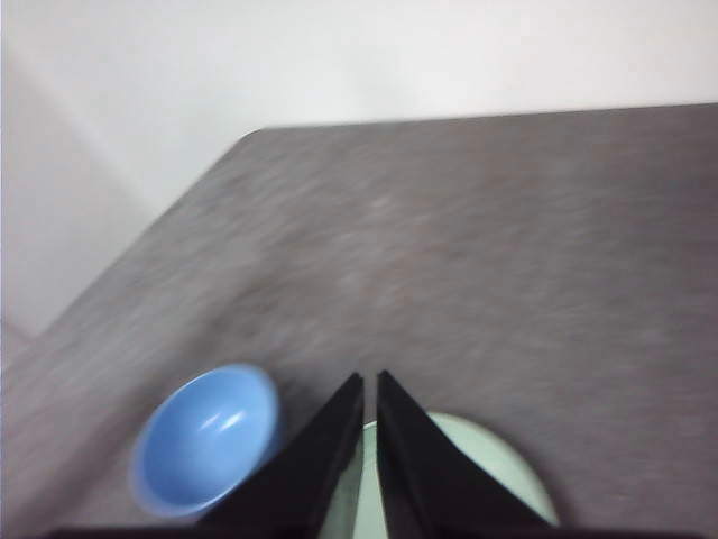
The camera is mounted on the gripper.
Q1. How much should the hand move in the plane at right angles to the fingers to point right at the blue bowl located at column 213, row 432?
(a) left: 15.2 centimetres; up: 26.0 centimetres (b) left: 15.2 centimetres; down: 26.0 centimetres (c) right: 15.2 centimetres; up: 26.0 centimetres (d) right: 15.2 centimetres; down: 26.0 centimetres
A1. b

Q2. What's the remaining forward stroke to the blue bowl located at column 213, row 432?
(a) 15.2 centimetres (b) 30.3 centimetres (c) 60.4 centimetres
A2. b

